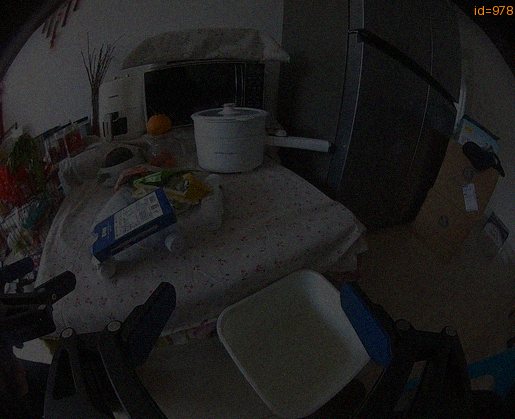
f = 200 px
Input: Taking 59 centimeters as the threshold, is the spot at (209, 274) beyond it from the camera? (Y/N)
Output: N.
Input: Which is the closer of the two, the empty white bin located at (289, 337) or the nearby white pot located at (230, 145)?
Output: Closer: the empty white bin
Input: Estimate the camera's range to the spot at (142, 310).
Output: Looks like 7.6 centimeters.
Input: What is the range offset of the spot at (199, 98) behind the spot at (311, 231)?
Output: 19.4 centimeters behind.
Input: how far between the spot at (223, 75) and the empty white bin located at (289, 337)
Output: ~83.9 centimeters
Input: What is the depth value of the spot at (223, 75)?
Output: Depth: 54.9 centimeters.
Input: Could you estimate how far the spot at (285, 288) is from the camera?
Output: About 37.1 centimeters from the camera.
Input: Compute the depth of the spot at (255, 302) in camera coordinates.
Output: Roughly 33.7 centimeters from the viewpoint.
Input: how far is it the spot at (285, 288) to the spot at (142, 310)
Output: Roughly 32.3 centimeters in a straight line.
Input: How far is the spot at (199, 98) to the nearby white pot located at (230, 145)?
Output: About 28.8 centimeters, straight-line.
